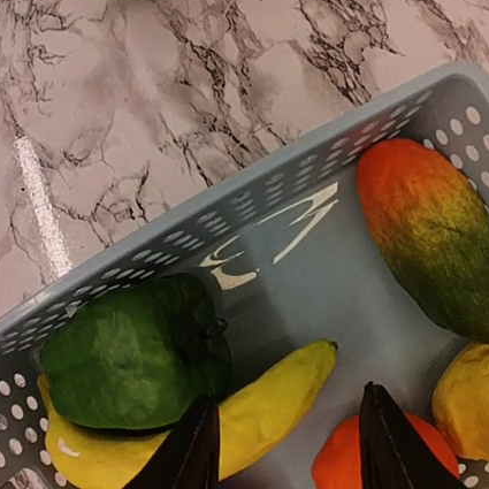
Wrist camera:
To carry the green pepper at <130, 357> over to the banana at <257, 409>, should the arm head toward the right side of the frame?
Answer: yes
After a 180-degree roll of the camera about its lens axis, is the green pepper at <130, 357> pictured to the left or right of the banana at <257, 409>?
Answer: right
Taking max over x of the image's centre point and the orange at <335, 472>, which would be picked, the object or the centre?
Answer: the object
